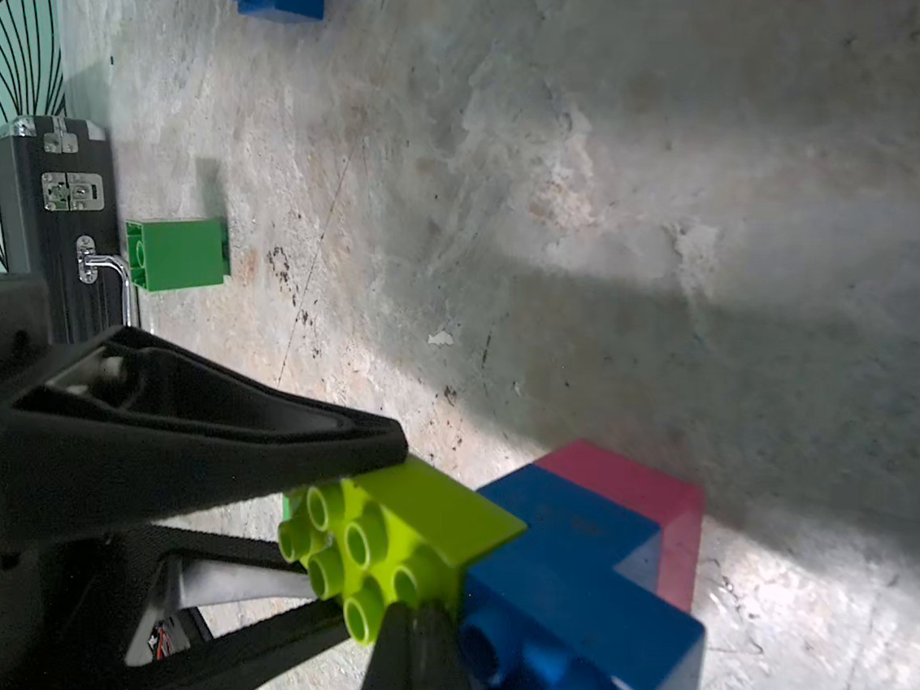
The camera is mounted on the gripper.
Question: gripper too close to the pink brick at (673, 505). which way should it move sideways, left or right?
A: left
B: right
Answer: A: left

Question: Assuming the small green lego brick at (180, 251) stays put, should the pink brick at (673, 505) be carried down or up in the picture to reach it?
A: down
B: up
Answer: B: up

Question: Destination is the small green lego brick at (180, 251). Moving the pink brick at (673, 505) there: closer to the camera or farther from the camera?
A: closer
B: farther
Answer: B: farther

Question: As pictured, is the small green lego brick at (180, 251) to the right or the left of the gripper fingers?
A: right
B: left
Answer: B: left

